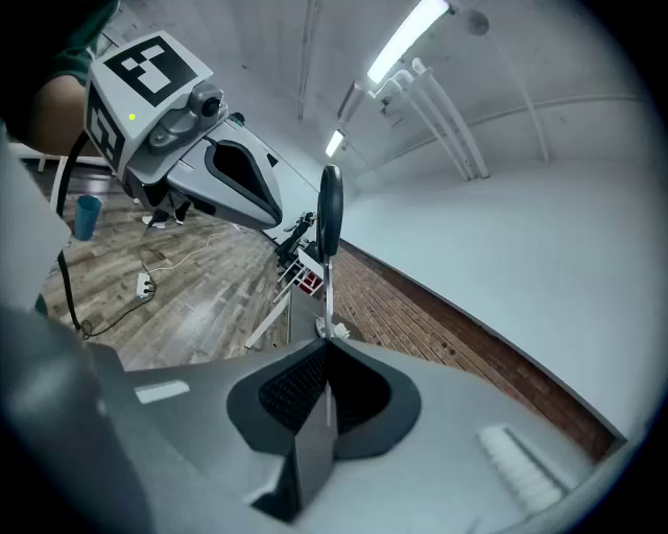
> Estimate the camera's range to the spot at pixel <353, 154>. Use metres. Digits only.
3.33
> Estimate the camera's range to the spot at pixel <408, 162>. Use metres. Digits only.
2.36
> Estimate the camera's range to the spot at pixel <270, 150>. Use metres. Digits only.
3.86
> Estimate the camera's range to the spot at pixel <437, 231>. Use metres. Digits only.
1.38
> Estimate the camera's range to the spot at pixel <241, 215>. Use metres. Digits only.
0.11
